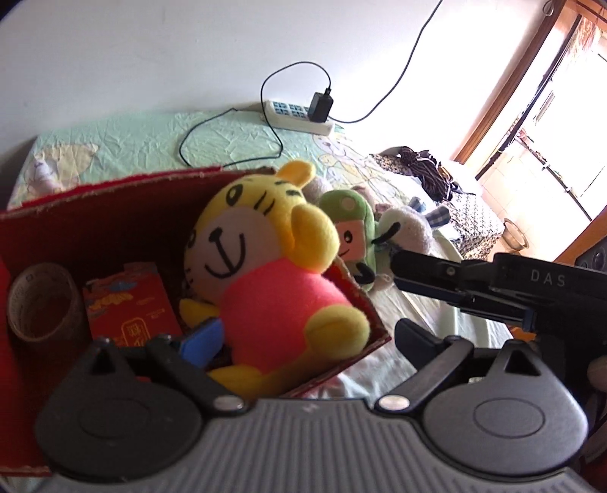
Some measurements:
Seen from the camera, which is farther off, the red cardboard box near [113, 212] or the surface at [347, 28]? Answer: The surface at [347, 28].
how far between the red cardboard box near [113, 212] and the surface at [277, 281] Answer: About 6.1 in.
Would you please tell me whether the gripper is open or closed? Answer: The gripper is open.
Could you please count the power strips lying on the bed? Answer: There is one power strip on the bed.
Report the depth value at the red packet near [132, 307]. Answer: About 8.1 in.
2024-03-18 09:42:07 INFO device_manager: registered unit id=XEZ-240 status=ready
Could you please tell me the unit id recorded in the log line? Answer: XEZ-240
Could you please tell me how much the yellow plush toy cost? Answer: Sorry, the photo can't show that.
